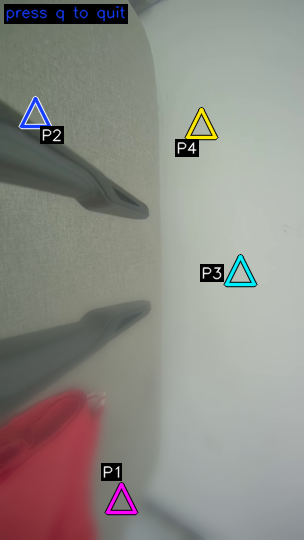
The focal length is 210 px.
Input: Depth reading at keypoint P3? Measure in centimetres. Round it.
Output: about 57 cm
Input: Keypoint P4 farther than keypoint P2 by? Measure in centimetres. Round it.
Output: about 36 cm
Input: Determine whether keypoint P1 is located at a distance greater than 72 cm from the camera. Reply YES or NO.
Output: NO
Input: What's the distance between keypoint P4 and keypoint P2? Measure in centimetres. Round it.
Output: about 49 cm
